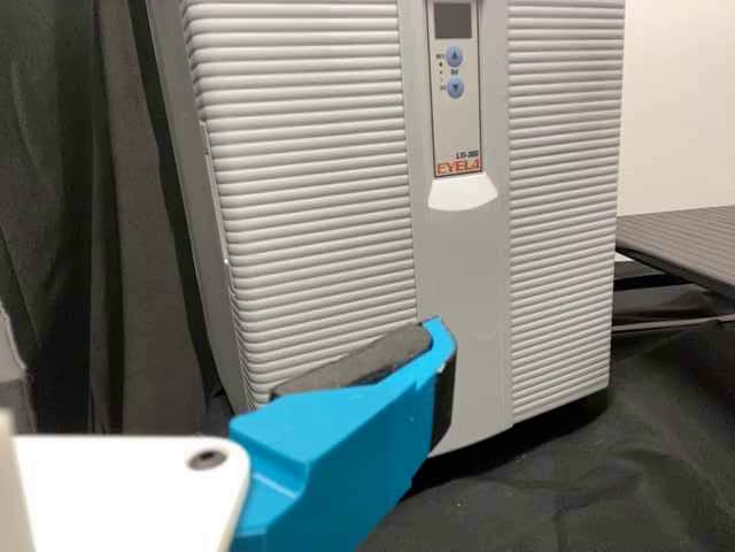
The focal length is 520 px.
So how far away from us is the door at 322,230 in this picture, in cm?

32.7 cm.

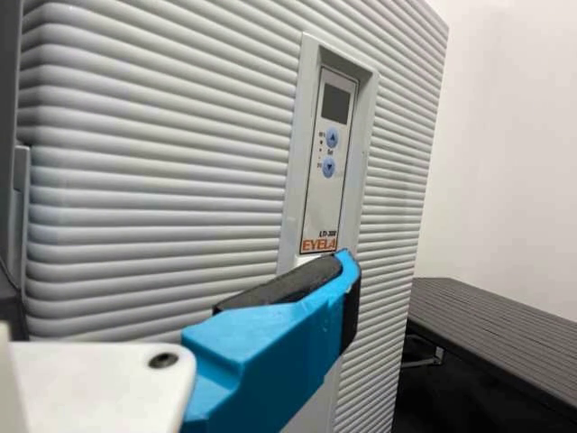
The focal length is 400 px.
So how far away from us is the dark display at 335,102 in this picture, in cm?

25.9 cm.

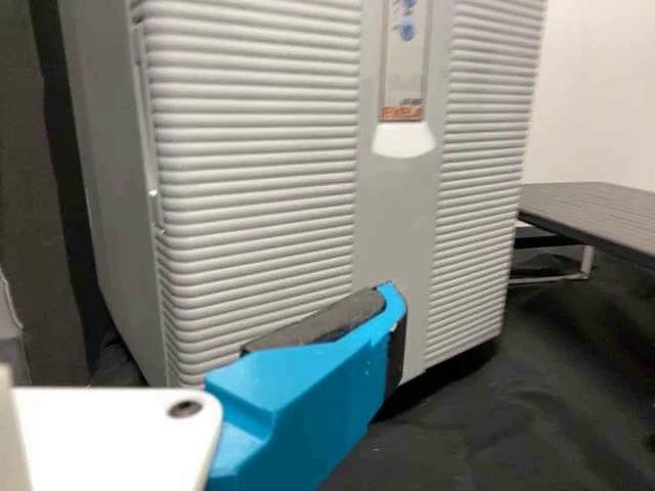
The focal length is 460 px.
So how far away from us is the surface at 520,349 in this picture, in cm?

49.1 cm.

